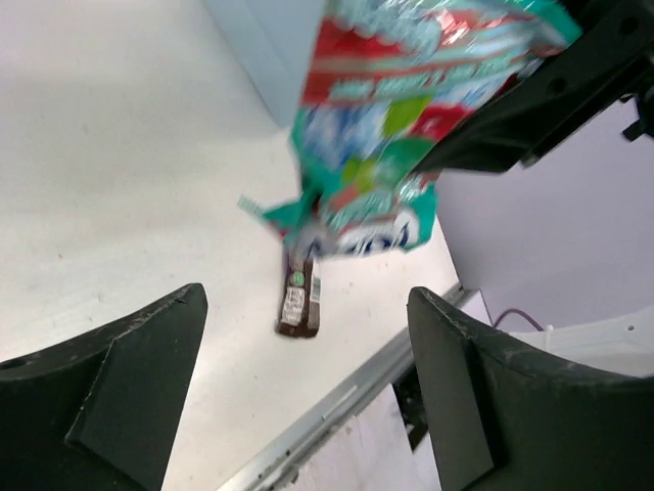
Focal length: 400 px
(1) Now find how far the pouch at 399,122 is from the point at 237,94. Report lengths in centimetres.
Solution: 37.7 centimetres
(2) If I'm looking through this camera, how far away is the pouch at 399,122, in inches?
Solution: 6.8 inches
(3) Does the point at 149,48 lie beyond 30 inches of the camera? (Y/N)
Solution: N
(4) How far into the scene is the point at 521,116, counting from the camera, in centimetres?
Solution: 20.7 centimetres
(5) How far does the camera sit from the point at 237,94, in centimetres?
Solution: 49.6 centimetres
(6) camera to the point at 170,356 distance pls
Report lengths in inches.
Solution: 4.5 inches
